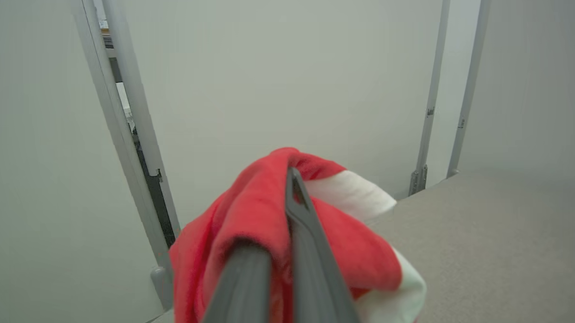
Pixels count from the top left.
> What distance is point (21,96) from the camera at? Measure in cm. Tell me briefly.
It's roughly 35.8 cm from the lens.
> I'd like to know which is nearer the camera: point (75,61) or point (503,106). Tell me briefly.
Point (75,61).
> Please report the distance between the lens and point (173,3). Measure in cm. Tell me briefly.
42.1 cm from the camera.
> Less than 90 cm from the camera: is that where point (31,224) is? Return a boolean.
True
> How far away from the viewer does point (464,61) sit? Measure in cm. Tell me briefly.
Looks like 81.0 cm.
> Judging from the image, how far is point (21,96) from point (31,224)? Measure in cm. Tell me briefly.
Around 23.8 cm, point to point.
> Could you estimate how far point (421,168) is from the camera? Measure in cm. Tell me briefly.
About 103.5 cm from the camera.
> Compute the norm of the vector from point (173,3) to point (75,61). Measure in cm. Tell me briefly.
That's roughly 19.9 cm.
